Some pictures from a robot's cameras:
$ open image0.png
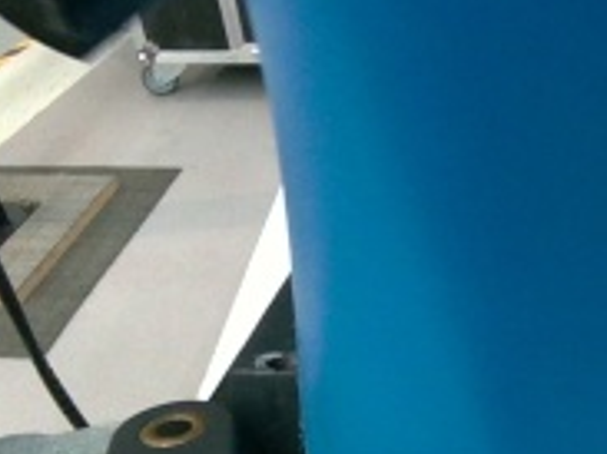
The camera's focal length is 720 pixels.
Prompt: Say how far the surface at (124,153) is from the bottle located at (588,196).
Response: 1.9 m

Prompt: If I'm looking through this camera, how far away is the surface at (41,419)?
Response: 1.2 m

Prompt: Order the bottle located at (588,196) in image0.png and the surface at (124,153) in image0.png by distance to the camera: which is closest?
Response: the bottle located at (588,196) in image0.png

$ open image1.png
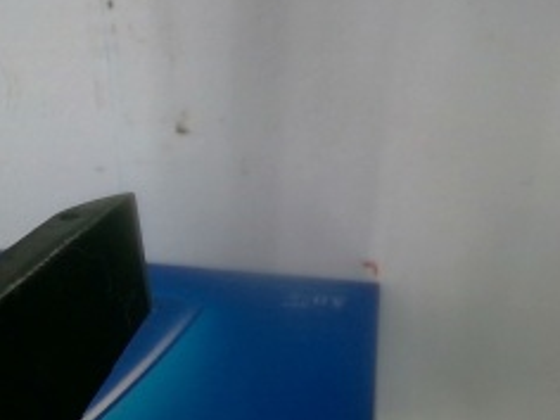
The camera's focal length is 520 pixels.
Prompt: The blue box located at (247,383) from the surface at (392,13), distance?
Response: 0.2 m

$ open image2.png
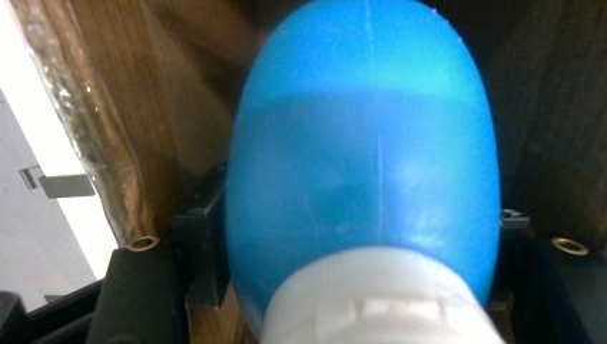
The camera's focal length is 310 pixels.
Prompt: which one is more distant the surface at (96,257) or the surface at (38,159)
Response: the surface at (96,257)

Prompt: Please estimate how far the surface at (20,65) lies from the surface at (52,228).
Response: 1.1 m

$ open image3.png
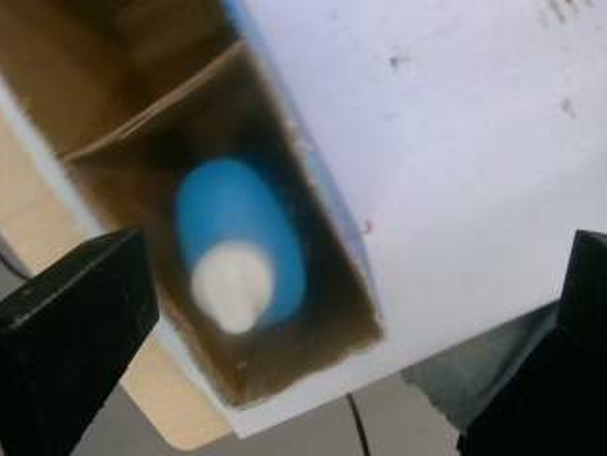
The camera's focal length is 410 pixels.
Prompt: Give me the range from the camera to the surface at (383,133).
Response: 0.3 m

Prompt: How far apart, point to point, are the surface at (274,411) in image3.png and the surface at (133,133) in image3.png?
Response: 0.3 m

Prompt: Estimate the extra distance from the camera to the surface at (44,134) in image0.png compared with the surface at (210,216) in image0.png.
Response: 0.5 m

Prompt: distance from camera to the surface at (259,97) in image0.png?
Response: 2.1 m

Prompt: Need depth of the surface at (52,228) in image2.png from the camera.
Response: 1.0 m

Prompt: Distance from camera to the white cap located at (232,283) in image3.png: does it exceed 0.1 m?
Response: yes

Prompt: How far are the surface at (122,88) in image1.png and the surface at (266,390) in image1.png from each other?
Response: 0.2 m

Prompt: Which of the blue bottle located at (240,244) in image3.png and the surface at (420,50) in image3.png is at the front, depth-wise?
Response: the blue bottle located at (240,244) in image3.png

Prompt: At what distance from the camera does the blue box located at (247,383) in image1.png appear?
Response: 0.2 m

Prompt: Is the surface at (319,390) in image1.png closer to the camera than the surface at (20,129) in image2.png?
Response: yes

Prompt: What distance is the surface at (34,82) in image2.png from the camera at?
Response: 0.2 m

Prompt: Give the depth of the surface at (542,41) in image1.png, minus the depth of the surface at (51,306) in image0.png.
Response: -1.2 m

